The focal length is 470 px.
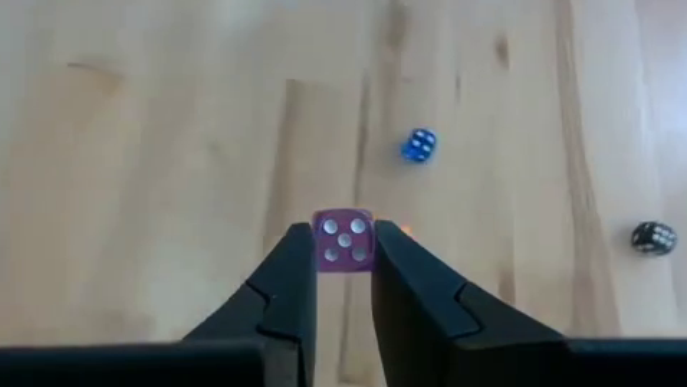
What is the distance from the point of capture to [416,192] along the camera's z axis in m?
0.254

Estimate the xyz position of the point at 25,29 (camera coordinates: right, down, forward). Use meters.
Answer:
(-0.178, -0.092, 0.242)

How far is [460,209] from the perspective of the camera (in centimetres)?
25.5

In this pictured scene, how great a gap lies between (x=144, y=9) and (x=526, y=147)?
234 mm

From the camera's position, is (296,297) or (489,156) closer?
(296,297)

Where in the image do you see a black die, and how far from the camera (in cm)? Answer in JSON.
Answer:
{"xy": [653, 238], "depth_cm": 25.5}

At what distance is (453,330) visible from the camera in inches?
2.51

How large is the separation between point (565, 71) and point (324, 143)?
0.159m

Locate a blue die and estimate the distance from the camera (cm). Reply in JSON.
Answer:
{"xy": [418, 146], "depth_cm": 24.8}

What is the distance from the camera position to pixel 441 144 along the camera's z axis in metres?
0.264

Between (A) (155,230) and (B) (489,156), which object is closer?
(A) (155,230)

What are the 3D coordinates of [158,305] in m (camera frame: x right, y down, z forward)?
(-0.087, 0.053, 0.216)

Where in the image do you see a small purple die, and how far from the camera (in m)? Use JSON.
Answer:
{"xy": [342, 240], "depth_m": 0.105}

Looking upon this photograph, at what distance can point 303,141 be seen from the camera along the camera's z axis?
0.251 metres

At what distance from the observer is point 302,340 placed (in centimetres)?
6.5

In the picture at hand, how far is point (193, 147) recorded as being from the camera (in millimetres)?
240

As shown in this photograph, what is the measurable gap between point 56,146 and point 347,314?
170 millimetres

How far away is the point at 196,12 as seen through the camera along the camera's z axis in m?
0.263

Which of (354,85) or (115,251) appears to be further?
(354,85)

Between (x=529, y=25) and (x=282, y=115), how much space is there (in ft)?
0.557
